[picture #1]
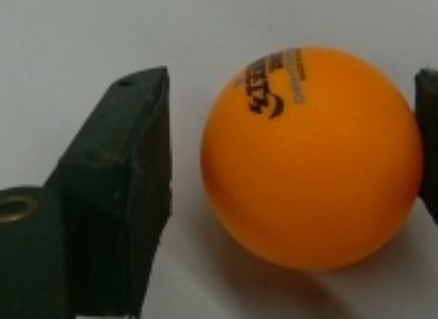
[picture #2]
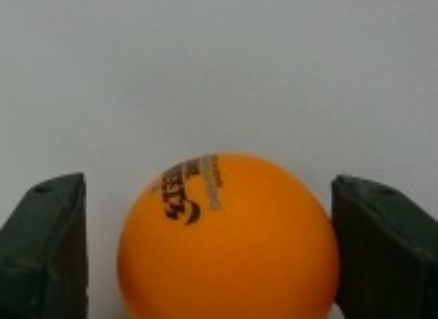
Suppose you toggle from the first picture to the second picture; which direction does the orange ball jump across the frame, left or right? left
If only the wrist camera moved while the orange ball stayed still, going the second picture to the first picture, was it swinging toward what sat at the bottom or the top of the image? the bottom
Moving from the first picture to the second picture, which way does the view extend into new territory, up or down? up
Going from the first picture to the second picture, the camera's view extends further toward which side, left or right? right
